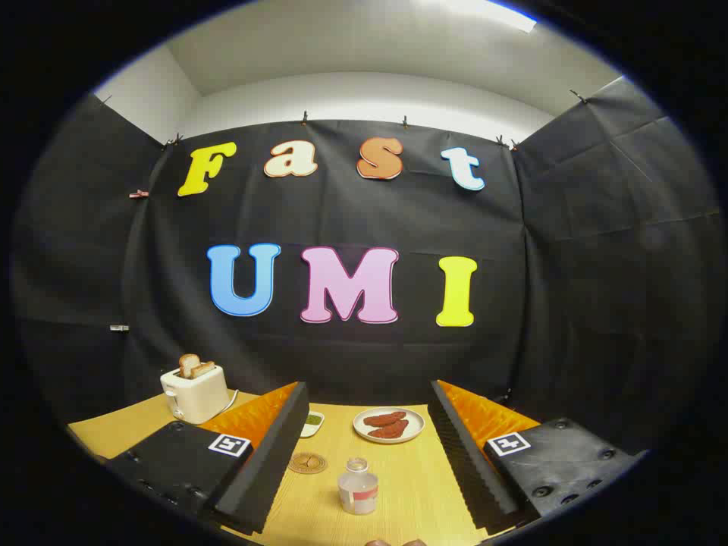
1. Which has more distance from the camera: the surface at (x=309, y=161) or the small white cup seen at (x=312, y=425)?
The surface at (x=309, y=161)
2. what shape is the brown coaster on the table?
round and flat
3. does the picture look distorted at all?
yes, it has a strong fisheye look with dark, rounded edges.
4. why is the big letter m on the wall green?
the letter m isn't green, it's a pinkish purple.
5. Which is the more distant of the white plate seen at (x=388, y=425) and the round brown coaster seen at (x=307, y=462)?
The white plate
